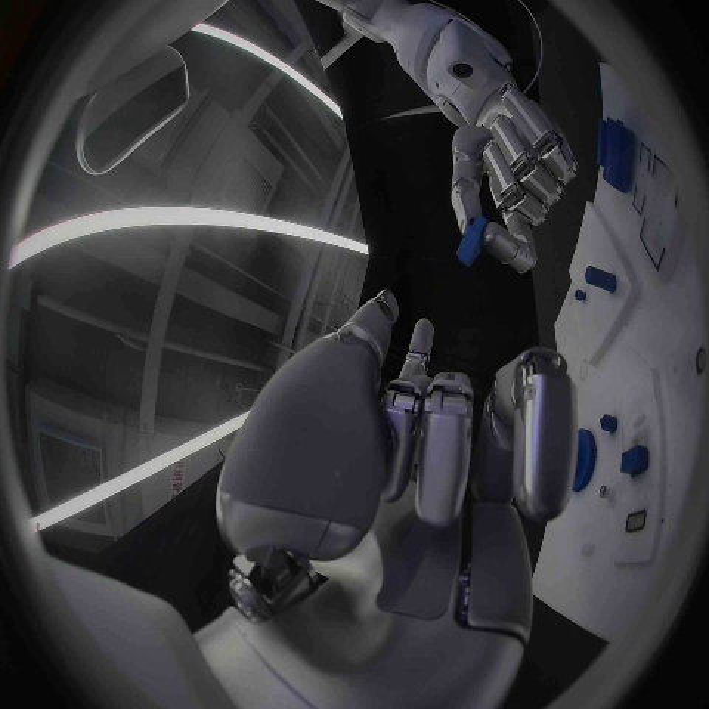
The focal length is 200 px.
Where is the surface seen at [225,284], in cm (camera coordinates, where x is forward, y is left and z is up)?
(204.2, 157.6, 68.7)

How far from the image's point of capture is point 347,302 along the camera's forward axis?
132.02 inches

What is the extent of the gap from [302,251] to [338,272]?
2.123 feet

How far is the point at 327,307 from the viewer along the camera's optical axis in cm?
310.9

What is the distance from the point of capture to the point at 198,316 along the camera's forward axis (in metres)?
1.92

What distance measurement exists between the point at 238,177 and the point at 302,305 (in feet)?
5.21

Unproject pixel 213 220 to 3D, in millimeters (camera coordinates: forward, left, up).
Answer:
(1125, 1056, 799)

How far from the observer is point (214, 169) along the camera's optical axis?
1.44m

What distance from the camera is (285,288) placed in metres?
2.67

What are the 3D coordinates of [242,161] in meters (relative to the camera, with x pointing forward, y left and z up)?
(1.631, 1.279, 1.756)

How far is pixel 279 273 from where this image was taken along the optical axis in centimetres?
253.2

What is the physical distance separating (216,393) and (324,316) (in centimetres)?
183.6

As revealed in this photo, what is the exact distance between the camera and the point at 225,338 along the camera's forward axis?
224.0 cm

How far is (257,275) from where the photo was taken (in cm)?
231.3

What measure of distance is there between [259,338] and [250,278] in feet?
2.31

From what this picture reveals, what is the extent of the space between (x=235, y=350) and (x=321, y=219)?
72.59 inches

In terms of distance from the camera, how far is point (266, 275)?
94.64 inches

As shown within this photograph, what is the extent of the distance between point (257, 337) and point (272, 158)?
1911 millimetres
